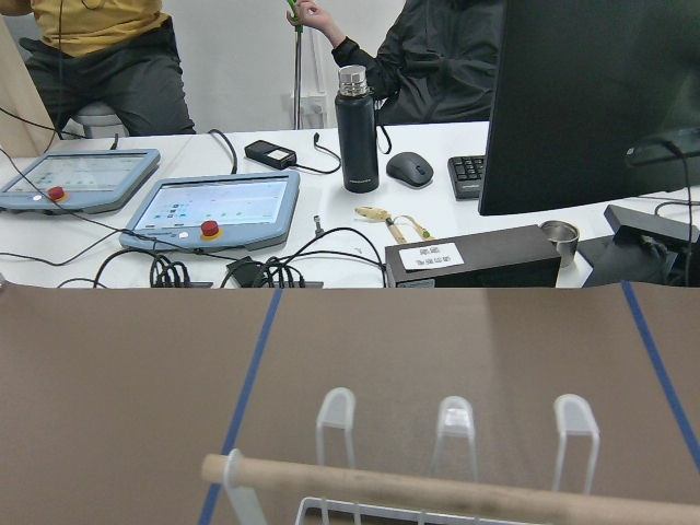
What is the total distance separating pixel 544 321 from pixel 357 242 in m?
0.380

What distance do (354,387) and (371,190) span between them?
54.9 centimetres

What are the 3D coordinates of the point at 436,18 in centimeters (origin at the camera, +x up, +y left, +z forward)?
(68.1, -24.0, 141.8)

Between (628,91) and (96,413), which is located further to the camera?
(628,91)

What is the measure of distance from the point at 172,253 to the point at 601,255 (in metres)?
0.689

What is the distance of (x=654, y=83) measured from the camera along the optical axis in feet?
1.803

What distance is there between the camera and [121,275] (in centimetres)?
84.3

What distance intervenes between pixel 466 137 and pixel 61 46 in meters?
1.204

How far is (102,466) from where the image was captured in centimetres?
45.2

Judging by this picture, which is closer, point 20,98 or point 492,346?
point 492,346

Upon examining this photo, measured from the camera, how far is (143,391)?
51.5 cm

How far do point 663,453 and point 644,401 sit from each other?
0.050m

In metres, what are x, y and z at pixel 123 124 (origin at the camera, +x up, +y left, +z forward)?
(0.407, 0.679, 1.503)

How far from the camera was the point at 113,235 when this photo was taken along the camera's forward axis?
93.9cm

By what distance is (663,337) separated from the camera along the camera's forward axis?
50.6 centimetres

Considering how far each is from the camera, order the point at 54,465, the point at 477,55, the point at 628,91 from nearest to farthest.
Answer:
the point at 54,465
the point at 628,91
the point at 477,55

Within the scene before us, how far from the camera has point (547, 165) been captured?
1.977 feet

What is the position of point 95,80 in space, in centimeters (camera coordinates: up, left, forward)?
(53.6, 75.9, 149.8)

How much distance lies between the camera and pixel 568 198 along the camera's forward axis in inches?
25.18

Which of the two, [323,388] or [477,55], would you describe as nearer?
[323,388]

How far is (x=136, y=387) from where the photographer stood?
51.9 centimetres

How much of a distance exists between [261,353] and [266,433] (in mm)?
98

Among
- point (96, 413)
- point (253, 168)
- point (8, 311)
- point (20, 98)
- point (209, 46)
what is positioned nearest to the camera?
point (96, 413)
